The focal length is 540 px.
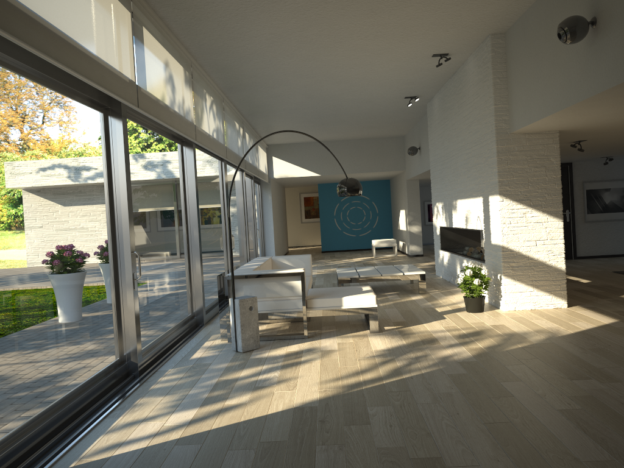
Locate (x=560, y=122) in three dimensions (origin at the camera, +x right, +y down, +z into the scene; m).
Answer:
(2.44, -1.03, 5.31)

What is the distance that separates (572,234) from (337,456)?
9.76 meters

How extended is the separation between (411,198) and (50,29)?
11.4 meters

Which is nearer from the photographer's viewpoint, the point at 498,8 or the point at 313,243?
the point at 498,8

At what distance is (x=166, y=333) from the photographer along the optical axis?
5.12 meters

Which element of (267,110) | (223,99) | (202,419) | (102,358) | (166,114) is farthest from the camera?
(267,110)

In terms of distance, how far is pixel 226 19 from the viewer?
5.05 meters

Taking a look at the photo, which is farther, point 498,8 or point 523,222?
point 523,222

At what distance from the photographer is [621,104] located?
14.8ft

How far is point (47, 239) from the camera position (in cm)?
324

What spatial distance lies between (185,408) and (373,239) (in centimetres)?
1399

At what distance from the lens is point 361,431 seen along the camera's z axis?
2.90 metres

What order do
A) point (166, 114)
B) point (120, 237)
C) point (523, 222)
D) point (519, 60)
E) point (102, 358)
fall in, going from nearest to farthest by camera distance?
point (102, 358), point (120, 237), point (166, 114), point (519, 60), point (523, 222)

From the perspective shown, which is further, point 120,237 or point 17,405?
point 120,237

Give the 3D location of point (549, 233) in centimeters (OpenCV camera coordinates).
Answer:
(261, 7, 595)

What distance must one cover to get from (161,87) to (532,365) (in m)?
3.85

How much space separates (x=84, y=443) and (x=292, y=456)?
46.9 inches

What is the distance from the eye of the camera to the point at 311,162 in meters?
13.7

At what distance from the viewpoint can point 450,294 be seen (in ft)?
24.3

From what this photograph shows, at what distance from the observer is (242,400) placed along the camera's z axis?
352 cm

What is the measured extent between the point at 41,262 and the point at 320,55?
4.23m

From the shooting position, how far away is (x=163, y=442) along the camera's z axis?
9.55 ft

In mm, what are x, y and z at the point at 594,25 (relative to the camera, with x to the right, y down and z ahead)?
(2083, -1483, 3984)
